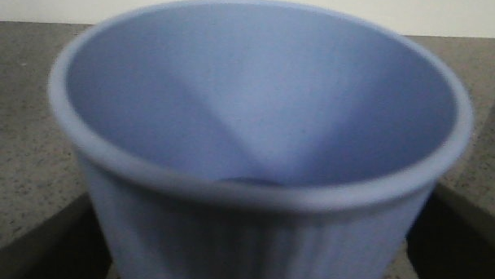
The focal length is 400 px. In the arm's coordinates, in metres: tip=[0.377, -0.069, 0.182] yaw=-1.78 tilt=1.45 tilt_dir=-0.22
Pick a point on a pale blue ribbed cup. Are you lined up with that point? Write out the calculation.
Pale blue ribbed cup: at (265, 144)
Spot straight below the gripper: (266, 208)
Offset right in the picture ≈ 0.000 m
Offset up in the picture ≈ 0.018 m
Picture right, in the arm's axes = (cos(yaw), sin(yaw)) = (cos(-1.78), sin(-1.78)) = (-0.208, -0.978)
Picture up, in the arm's axes = (-sin(yaw), cos(yaw)) = (0.978, -0.208)
Move = offset right × picture right + offset up × picture up = 0.000 × (-0.208, -0.978) + 0.018 × (0.978, -0.208) = (0.018, -0.004) m
New position = tip + move = (0.377, -0.069) + (0.018, -0.004) = (0.395, -0.073) m
Length of the move = √(0.018² + (-0.004)²) = 0.018 m
Lined up (within 0.02 m)? 0.018 < 0.02, so yes
